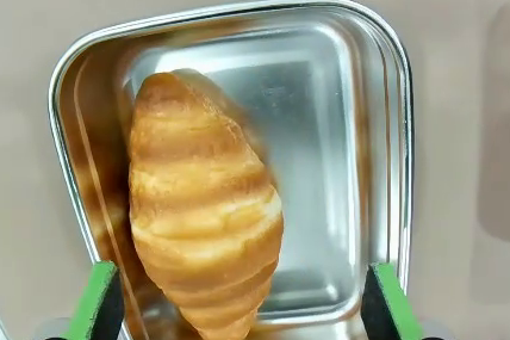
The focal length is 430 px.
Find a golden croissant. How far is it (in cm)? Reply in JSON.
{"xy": [203, 203], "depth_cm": 17.1}
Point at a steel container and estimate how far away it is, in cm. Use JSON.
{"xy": [402, 155], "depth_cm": 14.7}
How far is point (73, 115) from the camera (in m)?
0.15
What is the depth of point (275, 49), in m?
0.19
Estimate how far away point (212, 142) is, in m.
0.17
